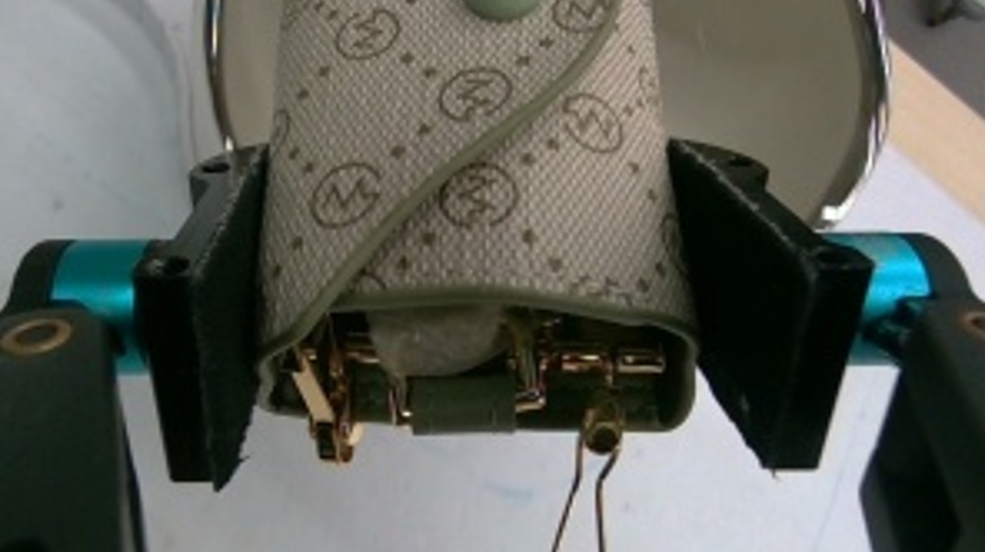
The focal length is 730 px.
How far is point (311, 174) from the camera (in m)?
0.091
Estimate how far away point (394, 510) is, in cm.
18.7
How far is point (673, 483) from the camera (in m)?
0.212
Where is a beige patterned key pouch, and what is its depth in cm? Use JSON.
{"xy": [467, 194], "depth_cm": 8.6}
